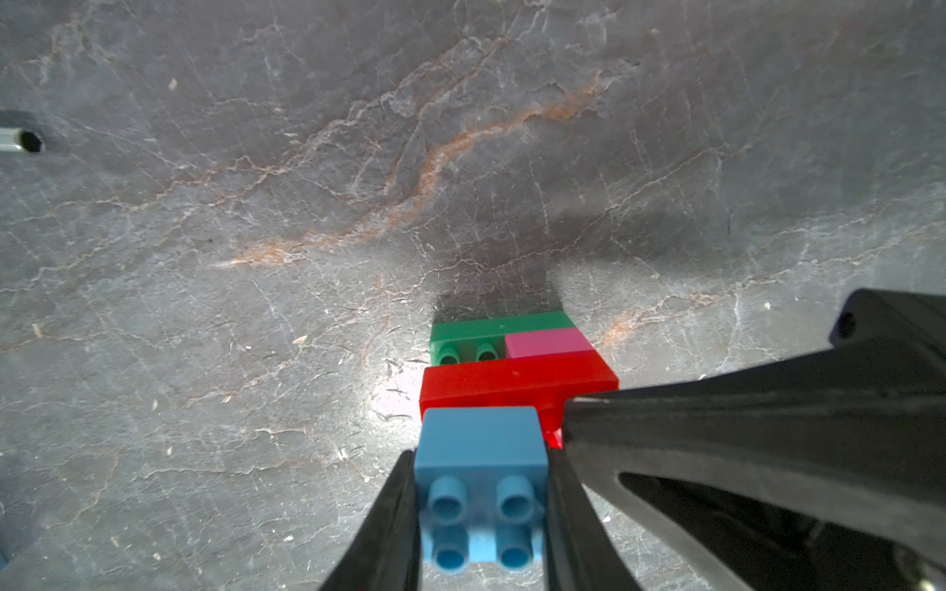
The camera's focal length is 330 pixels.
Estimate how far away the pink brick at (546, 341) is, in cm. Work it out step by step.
Real span ~ 3.3 cm
Edges: (505, 346), (586, 338)
Apparent span = sqrt((586 - 505)**2 + (346 - 338)**2) = 81 px
Distance = focal length * real span / apparent span = 330 * 3.3 / 81 = 13.4 cm
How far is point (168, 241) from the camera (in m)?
0.137
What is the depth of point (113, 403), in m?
0.154
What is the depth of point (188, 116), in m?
0.126
